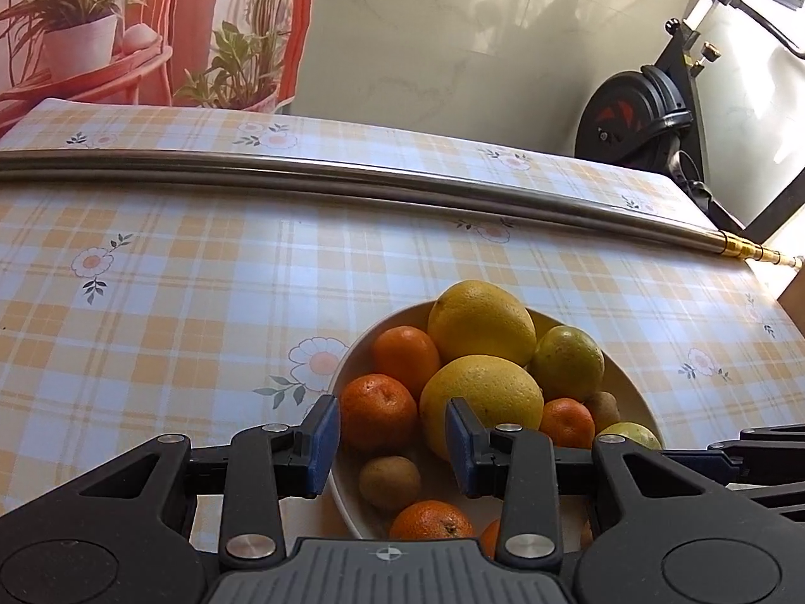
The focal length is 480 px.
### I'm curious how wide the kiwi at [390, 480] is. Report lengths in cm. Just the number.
2.8

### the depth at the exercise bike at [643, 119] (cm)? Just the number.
113.3

